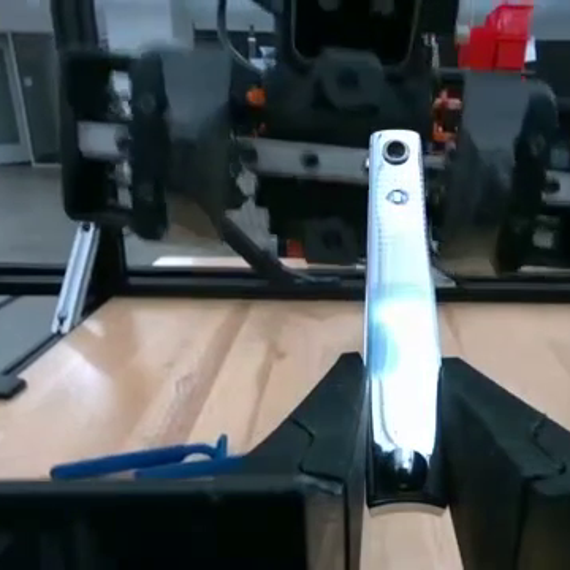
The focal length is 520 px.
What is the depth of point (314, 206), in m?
0.18
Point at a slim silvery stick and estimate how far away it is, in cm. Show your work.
Pixel: (395, 301)
Endpoints: (364, 315), (436, 315)
Apparent size = 436 - 364 = 72 px
Real size ≈ 1.5 cm
Distance = focal length · real size / apparent size = 520 · 1.5 / 72 = 10.8 cm
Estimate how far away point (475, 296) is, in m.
0.65
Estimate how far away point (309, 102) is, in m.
0.18
